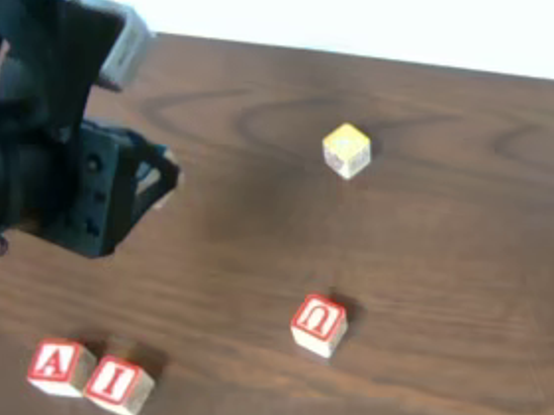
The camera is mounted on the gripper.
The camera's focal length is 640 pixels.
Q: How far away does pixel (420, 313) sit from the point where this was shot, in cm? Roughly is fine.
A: It's about 49 centimetres away.
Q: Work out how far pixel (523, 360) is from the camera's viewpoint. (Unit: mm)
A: Roughly 451 millimetres.
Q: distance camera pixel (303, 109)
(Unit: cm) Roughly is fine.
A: About 62 centimetres.
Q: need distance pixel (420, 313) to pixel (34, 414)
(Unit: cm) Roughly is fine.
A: I'd say 29 centimetres.
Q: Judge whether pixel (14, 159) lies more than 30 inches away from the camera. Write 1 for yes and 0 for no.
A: 0
